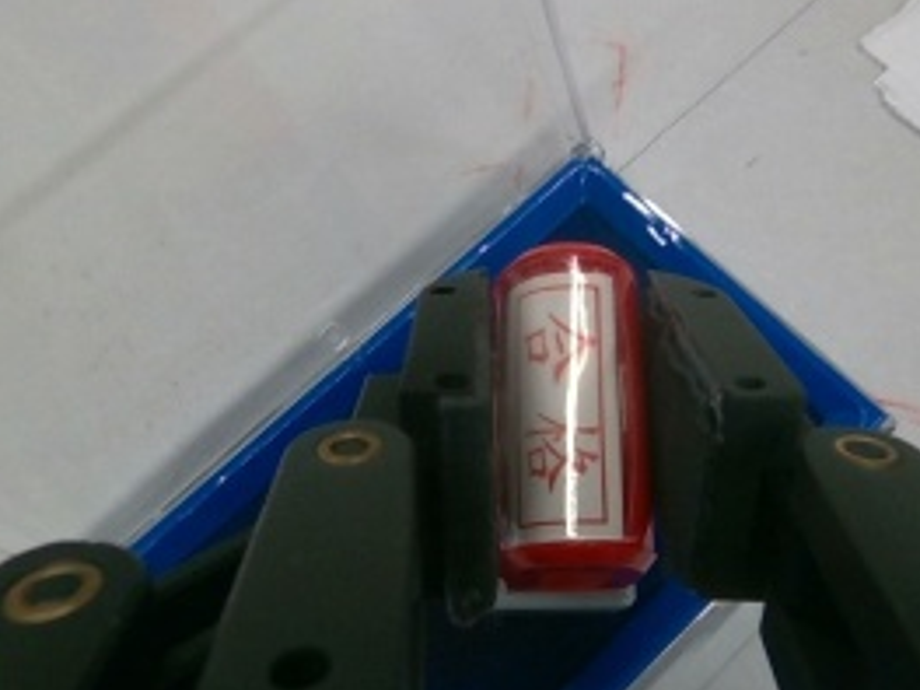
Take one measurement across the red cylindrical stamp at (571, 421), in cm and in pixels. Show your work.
Physical size ≈ 4.9 cm
Edges: (567, 243), (576, 596)
Size in pixels = sqrt((576 - 567)^2 + (596 - 243)^2) = 353 px
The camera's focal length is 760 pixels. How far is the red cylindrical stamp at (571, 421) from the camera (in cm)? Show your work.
Depth = focal length * physical size / size in pixels = 760 * 4.9 / 353 = 10.5 cm
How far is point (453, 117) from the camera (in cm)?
18.5
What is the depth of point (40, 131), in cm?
18.8
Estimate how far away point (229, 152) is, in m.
0.18
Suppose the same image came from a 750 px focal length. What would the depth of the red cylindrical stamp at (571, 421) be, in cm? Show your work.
Depth = focal length * physical size / size in pixels = 750 * 4.9 / 353 = 10.4 cm
